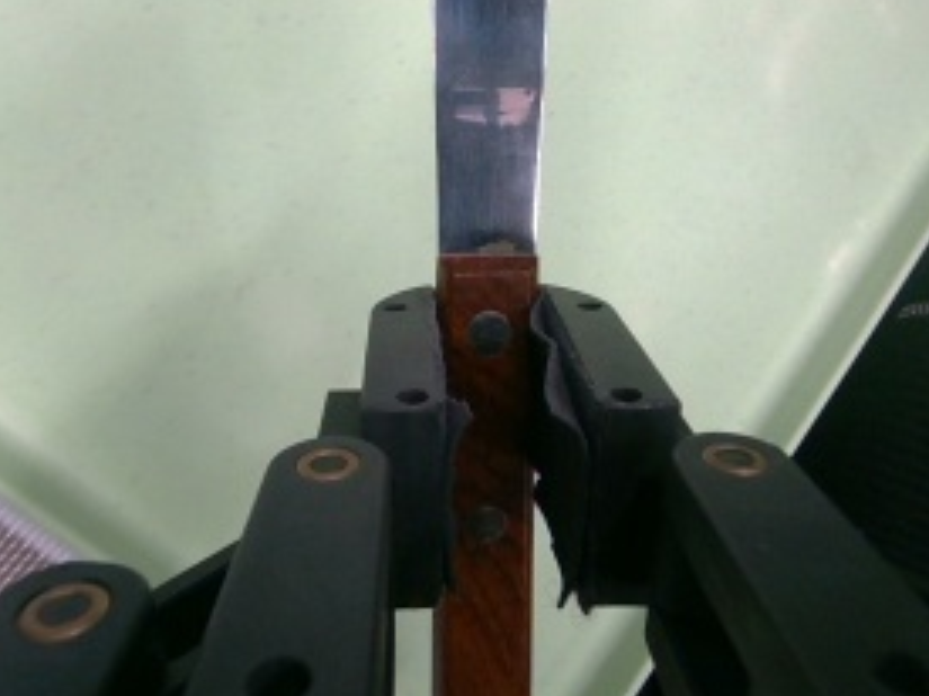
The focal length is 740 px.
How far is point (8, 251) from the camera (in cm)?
14.2
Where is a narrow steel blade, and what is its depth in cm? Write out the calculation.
Position in the image: (474, 89)
Edge pixels: (437, 116), (538, 116)
Size in the image = 538 - 437 = 101 px
Real size ≈ 1.3 cm
Distance = focal length × real size / size in the image = 740 × 1.3 / 101 = 9.5 cm
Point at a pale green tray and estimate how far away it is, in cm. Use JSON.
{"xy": [79, 184], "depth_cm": 14.7}
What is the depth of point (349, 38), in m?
0.166
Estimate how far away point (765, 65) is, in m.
0.204
